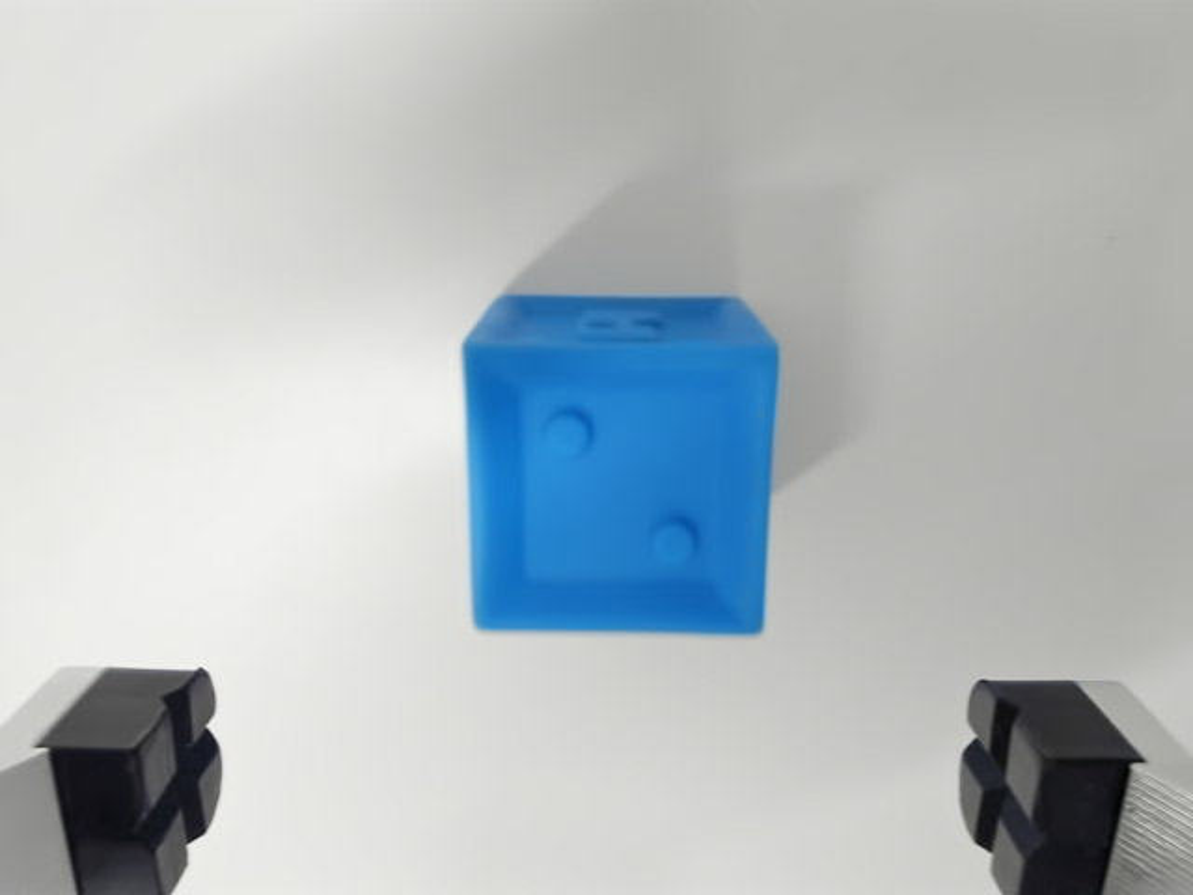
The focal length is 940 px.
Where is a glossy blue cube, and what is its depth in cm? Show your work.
Location: (623, 411)
Opposite edges: (470, 461), (768, 466)
Size in pixels = √((768 - 470)² + (466 - 461)²) = 298 px
Real size ≈ 5.2 cm
Depth = focal length × real size / size in pixels = 940 × 5.2 / 298 = 16.4 cm
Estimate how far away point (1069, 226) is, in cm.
20.2
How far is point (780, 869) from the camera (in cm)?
25.0
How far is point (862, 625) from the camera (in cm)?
22.9
